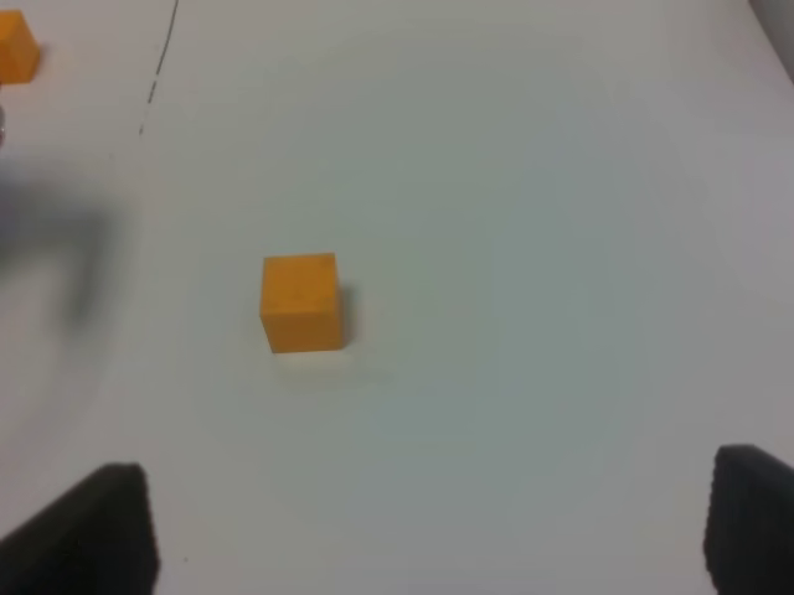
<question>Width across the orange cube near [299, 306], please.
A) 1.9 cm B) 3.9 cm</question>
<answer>B)</answer>
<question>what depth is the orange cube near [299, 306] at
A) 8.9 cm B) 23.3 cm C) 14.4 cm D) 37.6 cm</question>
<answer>D)</answer>
